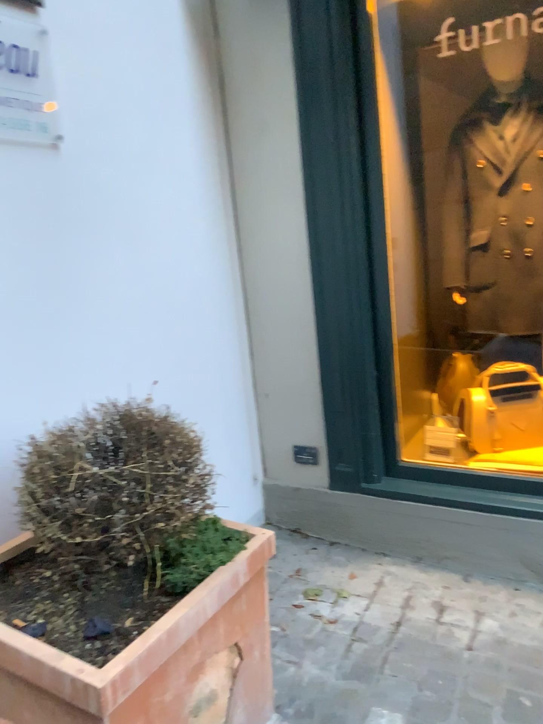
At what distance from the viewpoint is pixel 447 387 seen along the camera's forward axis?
106 inches

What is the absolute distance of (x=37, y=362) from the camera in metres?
1.62

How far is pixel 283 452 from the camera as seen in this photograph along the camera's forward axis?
2.50 metres

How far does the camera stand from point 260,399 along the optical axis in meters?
2.50

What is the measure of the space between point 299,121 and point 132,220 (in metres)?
0.74

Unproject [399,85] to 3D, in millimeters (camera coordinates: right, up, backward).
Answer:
(762, 1595, -3545)

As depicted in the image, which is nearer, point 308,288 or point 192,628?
point 192,628

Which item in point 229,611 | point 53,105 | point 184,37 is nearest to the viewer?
point 229,611

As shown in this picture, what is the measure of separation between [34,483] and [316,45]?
174cm

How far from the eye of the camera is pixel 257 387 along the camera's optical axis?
2494mm

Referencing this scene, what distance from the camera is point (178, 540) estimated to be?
1316 millimetres

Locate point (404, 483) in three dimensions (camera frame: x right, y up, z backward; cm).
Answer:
(51, -49, -227)

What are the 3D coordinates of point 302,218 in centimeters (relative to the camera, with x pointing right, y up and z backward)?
(12, 52, -227)

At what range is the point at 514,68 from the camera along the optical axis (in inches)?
122

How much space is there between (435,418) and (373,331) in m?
0.69

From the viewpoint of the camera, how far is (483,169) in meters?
2.41

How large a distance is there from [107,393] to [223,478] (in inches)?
29.8

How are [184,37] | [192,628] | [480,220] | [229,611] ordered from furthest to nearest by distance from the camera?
[480,220] → [184,37] → [229,611] → [192,628]

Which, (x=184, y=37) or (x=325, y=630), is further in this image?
(x=184, y=37)

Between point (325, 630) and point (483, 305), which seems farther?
point (483, 305)

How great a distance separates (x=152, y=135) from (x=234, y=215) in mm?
484

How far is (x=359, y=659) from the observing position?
5.70 ft

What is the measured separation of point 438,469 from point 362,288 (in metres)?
0.73
